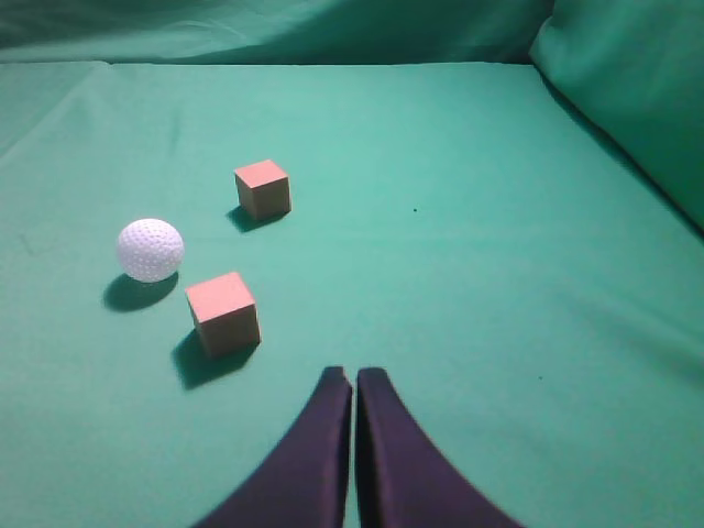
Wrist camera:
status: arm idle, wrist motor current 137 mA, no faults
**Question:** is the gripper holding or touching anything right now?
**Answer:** No, the gripper isn't holding or touching anything.

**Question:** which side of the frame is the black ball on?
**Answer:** The ball is white, on the left.

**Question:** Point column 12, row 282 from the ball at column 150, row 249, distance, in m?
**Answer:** approximately 0.102 metres

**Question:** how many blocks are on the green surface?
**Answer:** There are two blocks.

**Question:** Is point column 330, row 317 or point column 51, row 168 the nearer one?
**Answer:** point column 330, row 317

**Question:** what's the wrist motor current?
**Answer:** 137 mA

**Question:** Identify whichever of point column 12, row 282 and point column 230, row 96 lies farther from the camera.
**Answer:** point column 230, row 96

